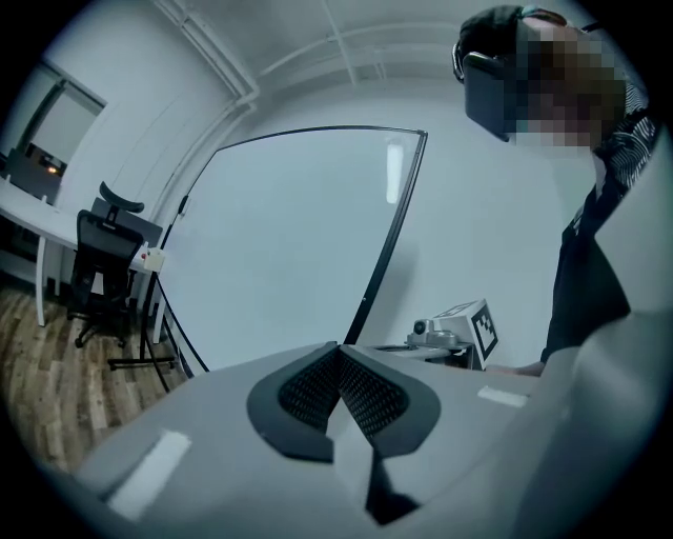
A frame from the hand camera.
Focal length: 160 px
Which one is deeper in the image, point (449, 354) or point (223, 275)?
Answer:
Point (223, 275) is further.
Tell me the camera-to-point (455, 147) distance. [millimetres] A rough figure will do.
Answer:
Depth: 685 millimetres.
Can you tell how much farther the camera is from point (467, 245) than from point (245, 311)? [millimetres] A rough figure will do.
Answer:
193 millimetres more distance.
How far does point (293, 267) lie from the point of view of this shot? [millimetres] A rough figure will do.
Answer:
It's 367 millimetres away.
